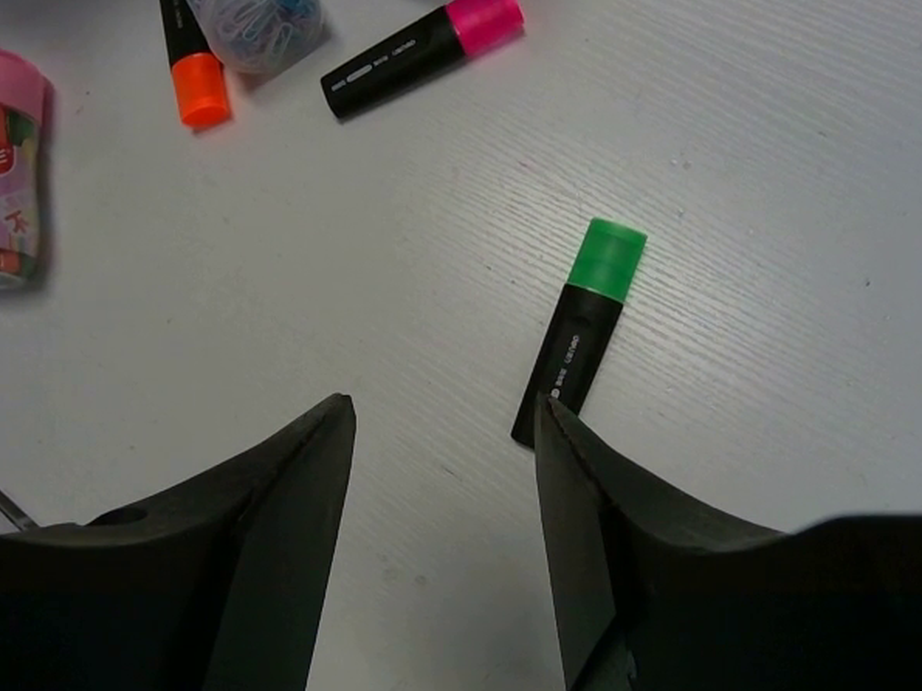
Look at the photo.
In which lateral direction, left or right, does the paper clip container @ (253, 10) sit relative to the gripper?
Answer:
Left
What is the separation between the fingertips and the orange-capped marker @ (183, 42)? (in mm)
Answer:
Around 289 millimetres
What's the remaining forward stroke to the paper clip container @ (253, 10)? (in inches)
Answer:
Around 8.5 inches
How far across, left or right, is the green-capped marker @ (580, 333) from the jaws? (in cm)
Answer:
5.4 centimetres to the right
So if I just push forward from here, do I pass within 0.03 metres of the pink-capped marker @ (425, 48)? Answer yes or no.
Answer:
Yes
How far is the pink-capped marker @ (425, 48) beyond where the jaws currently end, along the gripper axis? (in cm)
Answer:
Around 21.3 centimetres
